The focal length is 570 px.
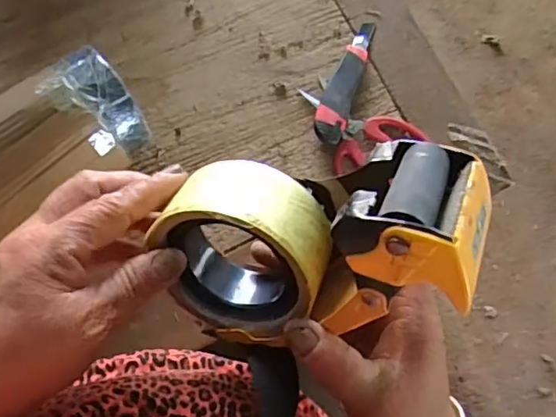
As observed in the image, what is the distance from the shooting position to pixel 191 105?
71.8 cm

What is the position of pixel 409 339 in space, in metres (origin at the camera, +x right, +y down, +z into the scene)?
(0.066, 0.065, 0.286)

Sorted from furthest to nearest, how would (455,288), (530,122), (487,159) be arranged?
(530,122) > (487,159) > (455,288)

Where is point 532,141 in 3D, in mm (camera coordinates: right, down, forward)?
(657, -172, 1472)

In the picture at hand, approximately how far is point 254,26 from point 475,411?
3.140 feet

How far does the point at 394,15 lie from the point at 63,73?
428 millimetres

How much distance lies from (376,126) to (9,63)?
46.5 centimetres

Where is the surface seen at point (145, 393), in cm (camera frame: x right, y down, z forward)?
(-6.8, 9.6, 29.5)

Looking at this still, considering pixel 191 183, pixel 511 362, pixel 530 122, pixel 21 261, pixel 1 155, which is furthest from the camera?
pixel 530 122

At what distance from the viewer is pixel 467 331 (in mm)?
1320

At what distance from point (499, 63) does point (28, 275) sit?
4.796 feet

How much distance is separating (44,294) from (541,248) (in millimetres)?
1365

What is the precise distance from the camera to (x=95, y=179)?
0.302m

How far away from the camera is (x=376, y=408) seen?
270 mm

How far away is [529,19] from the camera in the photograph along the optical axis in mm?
1497

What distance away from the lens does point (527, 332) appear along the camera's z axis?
1356 mm

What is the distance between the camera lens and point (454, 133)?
729mm

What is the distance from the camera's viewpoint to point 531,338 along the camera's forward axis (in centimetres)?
133.2

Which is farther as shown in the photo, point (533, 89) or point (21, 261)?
point (533, 89)

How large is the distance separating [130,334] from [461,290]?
52.1 centimetres

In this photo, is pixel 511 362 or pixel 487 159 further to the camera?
pixel 511 362

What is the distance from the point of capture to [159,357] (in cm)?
40.8

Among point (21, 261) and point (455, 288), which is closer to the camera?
point (455, 288)
